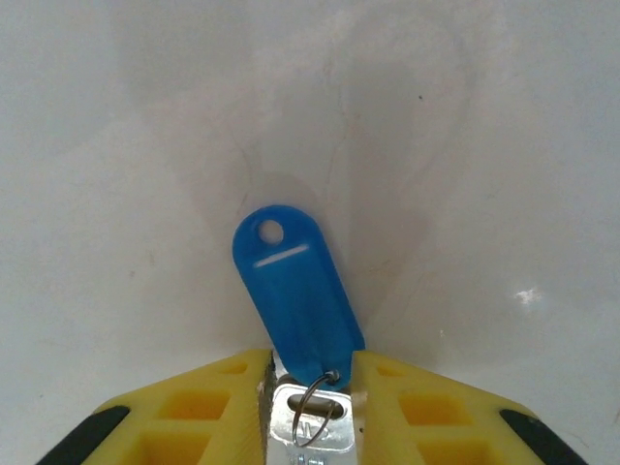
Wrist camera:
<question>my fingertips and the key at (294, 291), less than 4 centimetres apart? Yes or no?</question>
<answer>yes</answer>
